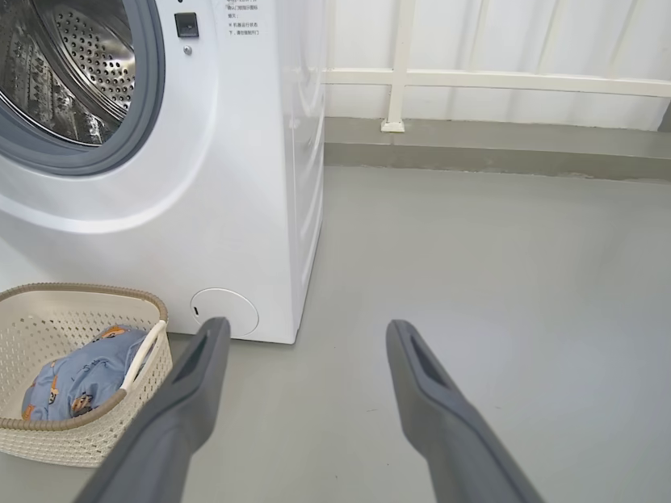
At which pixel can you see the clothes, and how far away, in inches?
(81, 370), 17 in
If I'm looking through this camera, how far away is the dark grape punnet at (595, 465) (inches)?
I can't find the dark grape punnet in this picture.
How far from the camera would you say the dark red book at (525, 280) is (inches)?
I'd need a view that shows the dark red book, and this one doesn't.
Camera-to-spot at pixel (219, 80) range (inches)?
The camera is 16 in from the spot at pixel (219, 80).
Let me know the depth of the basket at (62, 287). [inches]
I'd estimate 21 in.
